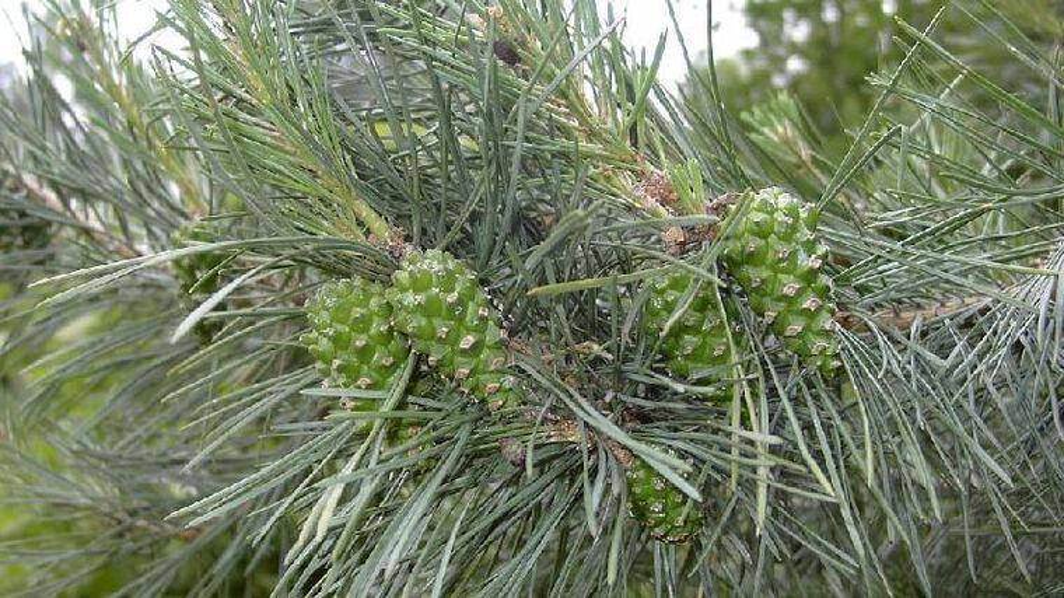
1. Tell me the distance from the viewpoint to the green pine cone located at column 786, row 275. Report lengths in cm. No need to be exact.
36 cm or so.
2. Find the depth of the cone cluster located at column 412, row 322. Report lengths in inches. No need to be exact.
The camera is 14 in from the cone cluster located at column 412, row 322.
